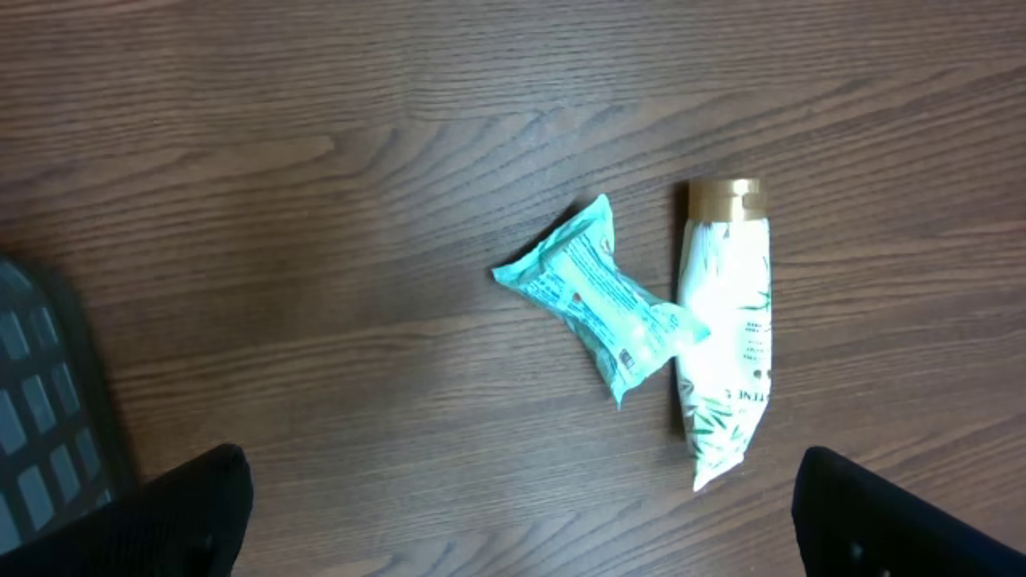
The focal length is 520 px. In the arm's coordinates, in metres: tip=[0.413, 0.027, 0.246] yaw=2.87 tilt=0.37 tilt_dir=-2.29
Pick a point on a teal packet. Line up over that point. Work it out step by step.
Teal packet: at (635, 329)
Spot straight below the gripper: (450, 294)
Offset right in the picture ~ 0.116 m
Offset up in the picture ~ -0.020 m
Picture right, in the arm's axes = (cos(yaw), sin(yaw)) = (cos(2.87), sin(2.87)) = (-0.963, 0.268)
Picture up, in the arm's axes = (-sin(yaw), cos(yaw)) = (-0.268, -0.963)
Move = offset right * picture right + offset up * picture up = 0.116 * (-0.963, 0.268) + (-0.020) * (-0.268, -0.963) = (-0.106, 0.050) m
Target = tip + move = (0.413, 0.027) + (-0.106, 0.050) = (0.307, 0.077) m
Length of the move = sqrt((-0.106)**2 + 0.050**2) = 0.117 m
Lined up already (within 0.02 m)? 0.117 >= 0.02, so no
